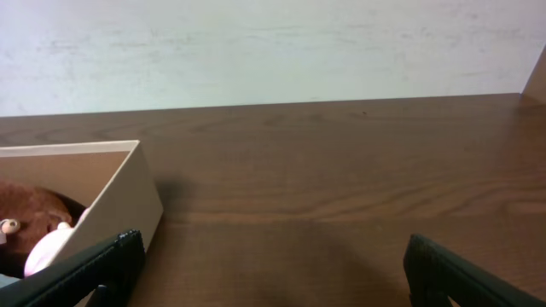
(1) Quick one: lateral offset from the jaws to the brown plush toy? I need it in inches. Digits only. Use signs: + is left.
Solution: +9.0
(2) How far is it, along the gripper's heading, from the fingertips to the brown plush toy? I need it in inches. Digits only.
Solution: 5.6
